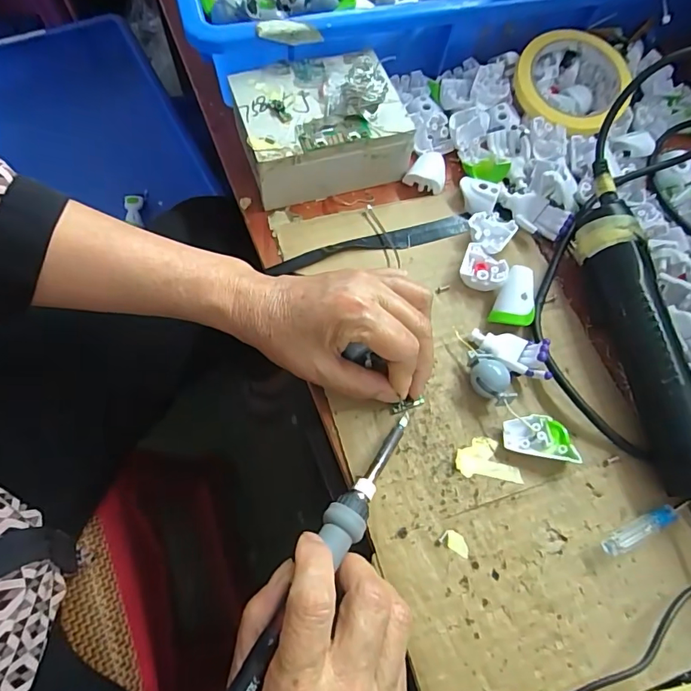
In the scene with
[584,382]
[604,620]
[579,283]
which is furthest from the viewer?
[579,283]

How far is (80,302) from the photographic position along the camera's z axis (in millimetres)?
289

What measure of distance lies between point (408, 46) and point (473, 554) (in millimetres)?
391

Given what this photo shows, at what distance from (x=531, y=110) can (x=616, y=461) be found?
0.29 meters

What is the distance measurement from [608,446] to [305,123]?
0.997ft

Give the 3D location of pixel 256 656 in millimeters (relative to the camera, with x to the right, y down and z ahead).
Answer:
(-40, 139, 211)

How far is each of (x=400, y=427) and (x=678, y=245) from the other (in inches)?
9.81

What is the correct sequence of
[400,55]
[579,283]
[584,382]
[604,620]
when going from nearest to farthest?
[604,620] → [584,382] → [579,283] → [400,55]

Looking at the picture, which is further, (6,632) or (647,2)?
(647,2)

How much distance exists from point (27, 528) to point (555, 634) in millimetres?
331

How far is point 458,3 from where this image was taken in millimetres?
371

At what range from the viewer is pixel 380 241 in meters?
0.36

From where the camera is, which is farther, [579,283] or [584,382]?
[579,283]

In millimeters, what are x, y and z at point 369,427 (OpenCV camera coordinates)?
(15, 53, 305)

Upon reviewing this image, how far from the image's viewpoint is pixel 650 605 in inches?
10.52

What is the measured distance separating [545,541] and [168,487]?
717 millimetres

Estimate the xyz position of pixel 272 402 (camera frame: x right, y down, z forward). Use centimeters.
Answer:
(-12.1, 9.4, 77.8)

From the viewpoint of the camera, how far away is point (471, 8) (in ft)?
1.22

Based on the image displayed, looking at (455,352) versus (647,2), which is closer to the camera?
(455,352)

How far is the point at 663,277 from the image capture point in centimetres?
33.6

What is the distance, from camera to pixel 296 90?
0.36 meters

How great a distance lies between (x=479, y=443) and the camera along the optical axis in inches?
11.92

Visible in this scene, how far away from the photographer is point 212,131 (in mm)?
410
